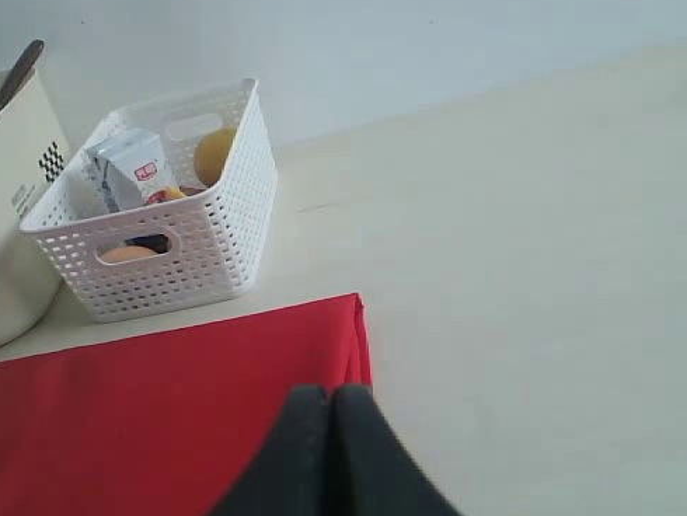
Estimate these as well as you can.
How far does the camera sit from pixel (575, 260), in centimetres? about 43.0 centimetres
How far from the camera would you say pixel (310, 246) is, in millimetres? about 519 millimetres
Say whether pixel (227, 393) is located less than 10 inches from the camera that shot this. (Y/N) N
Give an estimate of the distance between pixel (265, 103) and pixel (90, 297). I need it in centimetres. about 26.7 centimetres
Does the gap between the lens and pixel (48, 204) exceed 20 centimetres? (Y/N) Y
